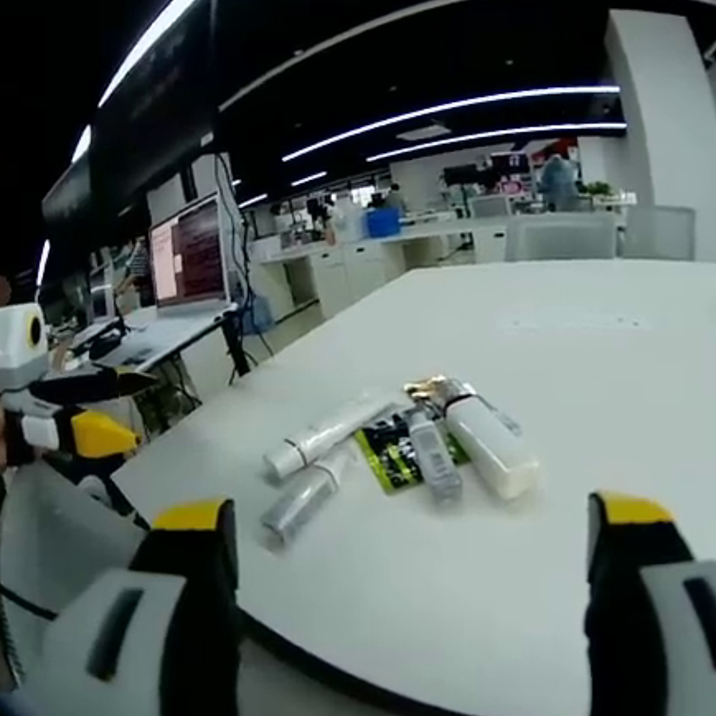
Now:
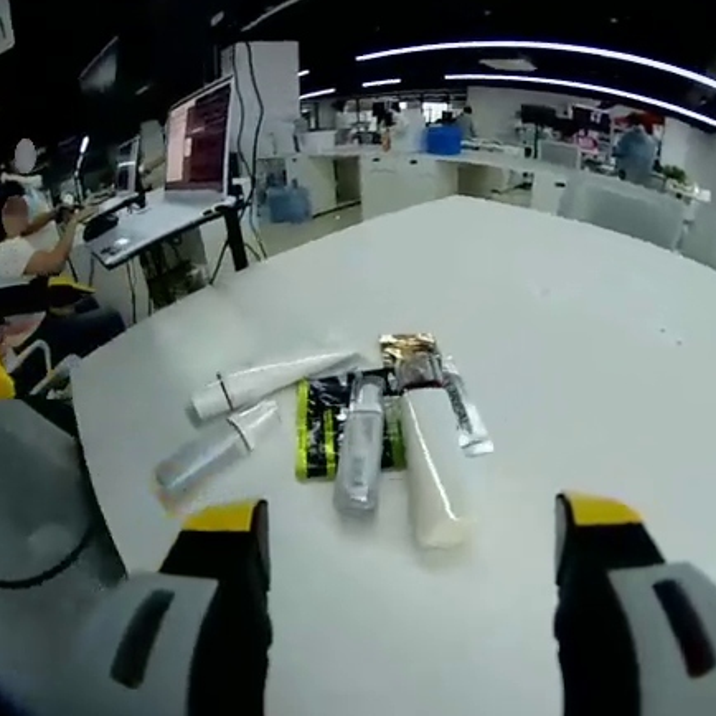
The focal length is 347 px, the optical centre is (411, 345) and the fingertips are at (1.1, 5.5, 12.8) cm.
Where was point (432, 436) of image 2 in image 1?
[479, 429]
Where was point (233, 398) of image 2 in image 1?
[306, 454]
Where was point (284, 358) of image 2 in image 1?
[334, 418]
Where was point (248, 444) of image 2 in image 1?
[335, 481]
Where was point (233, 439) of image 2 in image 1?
[322, 480]
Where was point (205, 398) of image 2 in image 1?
[281, 460]
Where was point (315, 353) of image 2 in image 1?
[358, 409]
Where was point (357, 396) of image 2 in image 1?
[411, 421]
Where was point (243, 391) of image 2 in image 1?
[313, 447]
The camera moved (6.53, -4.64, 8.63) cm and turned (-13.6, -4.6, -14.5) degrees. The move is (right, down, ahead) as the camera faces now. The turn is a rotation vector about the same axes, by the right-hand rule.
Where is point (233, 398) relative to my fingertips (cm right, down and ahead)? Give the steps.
Same point in image 1: (306, 454)
Lens distortion: too large to triangulate
Estimated depth ≈ 29.1 cm
Right of the camera ≈ -16.6 cm
Down from the camera ≈ 4.9 cm
From the fingertips = (right, down, depth) − fingertips = (-16.6, 4.9, 29.1) − (1.1, 5.5, 12.8) = (-17.7, -0.6, 16.3) cm
Is that point where the fingertips would close? no
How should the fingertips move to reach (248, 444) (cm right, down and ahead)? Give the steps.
Same point in image 1: (335, 481)
Lens distortion: too large to triangulate
Estimated depth ≈ 25.7 cm
Right of the camera ≈ -13.5 cm
Down from the camera ≈ 8.2 cm
From the fingertips = (right, down, depth) − fingertips = (-13.5, 8.2, 25.7) − (1.1, 5.5, 12.8) = (-14.6, 2.7, 12.9) cm
Is that point where the fingertips would close? no
